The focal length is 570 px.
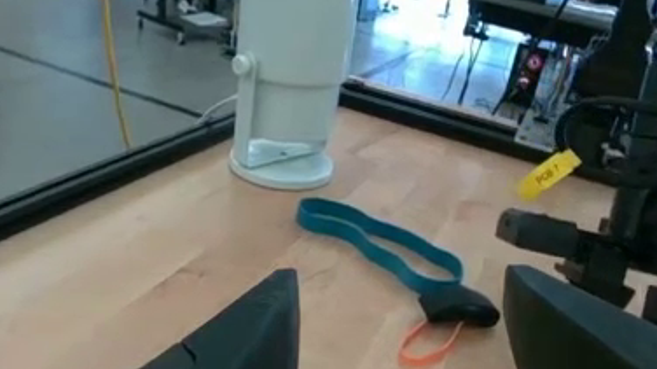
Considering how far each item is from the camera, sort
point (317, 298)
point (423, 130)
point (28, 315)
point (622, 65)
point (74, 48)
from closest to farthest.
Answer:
point (28, 315), point (317, 298), point (622, 65), point (423, 130), point (74, 48)

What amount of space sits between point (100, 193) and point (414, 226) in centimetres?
27.1

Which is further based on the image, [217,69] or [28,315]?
[217,69]

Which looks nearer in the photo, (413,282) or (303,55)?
(413,282)

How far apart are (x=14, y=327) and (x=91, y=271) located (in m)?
0.064

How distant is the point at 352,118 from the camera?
2.529ft

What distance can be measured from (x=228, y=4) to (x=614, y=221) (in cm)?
456.6

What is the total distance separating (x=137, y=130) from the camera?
2581 millimetres

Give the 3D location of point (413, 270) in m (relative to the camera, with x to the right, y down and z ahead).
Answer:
(0.063, 0.064, 0.420)

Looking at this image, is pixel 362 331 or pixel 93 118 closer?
pixel 362 331

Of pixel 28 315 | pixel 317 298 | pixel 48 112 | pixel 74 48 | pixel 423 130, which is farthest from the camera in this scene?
pixel 74 48

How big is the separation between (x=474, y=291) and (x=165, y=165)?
30.9 centimetres

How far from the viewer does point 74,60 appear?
3465 millimetres

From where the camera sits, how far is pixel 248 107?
0.511 metres

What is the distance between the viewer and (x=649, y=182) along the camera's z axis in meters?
0.305

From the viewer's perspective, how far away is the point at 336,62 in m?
0.502

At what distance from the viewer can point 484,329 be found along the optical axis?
38.8 centimetres

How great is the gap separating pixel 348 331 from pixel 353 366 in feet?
0.102

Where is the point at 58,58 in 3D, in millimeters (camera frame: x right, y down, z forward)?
(-1628, -760, 3457)

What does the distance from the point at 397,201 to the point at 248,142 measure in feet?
0.504

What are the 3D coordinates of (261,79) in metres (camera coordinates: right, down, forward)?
(-0.058, -0.091, 0.494)

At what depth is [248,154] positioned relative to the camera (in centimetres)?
53.4

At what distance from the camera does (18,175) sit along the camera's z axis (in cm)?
214.8
